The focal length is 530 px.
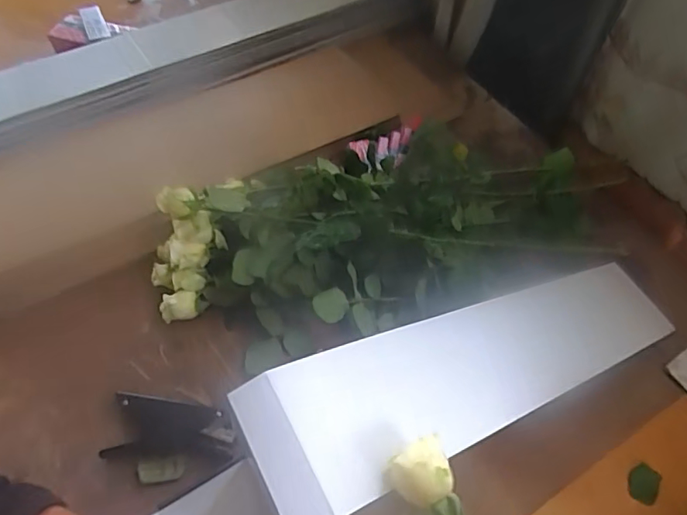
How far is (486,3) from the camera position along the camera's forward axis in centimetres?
96.4

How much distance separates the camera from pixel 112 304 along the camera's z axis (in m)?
0.704

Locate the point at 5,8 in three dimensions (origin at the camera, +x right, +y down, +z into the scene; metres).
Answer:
(-0.612, -0.453, 0.985)

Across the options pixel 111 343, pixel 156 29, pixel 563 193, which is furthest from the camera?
pixel 156 29

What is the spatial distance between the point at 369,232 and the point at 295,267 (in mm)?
106

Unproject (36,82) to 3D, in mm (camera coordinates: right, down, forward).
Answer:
(-461, -265, 818)

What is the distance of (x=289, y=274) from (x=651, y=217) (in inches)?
20.98

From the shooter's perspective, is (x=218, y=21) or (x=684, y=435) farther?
(x=218, y=21)

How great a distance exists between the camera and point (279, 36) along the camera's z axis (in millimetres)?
924

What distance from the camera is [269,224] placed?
67.3 cm

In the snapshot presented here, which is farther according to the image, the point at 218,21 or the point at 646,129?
the point at 218,21

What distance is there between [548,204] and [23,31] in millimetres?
951

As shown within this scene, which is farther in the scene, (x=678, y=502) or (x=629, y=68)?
(x=629, y=68)

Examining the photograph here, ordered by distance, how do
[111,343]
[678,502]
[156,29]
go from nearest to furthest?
1. [678,502]
2. [111,343]
3. [156,29]

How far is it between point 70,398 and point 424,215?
1.644 feet

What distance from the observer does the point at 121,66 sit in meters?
0.836

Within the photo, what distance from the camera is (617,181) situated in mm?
756

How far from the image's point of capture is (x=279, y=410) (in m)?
0.408

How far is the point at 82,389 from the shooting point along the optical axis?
64.7 cm

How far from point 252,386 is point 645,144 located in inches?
26.04

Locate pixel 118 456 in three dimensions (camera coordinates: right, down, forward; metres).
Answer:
(-0.245, 0.218, 0.600)

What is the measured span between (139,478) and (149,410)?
7.4cm

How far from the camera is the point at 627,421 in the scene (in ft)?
2.046
